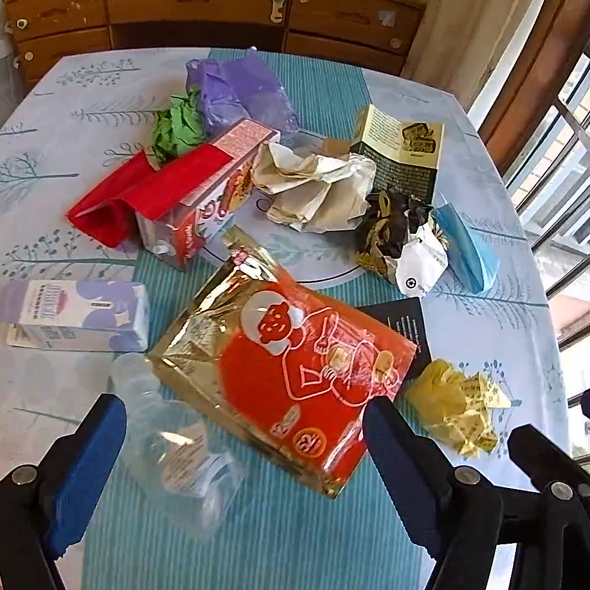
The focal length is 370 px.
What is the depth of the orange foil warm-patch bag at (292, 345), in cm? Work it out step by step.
Physical size ≈ 10.0 cm
Edge pixels: (235, 435), (325, 296)
Apparent size = sqrt((325 - 235)^2 + (435 - 296)^2) = 166 px
Distance = focal length * physical size / apparent size = 370 * 10.0 / 166 = 22.3 cm
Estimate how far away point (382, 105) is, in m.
0.387
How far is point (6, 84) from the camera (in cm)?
87.7
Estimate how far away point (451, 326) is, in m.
0.256
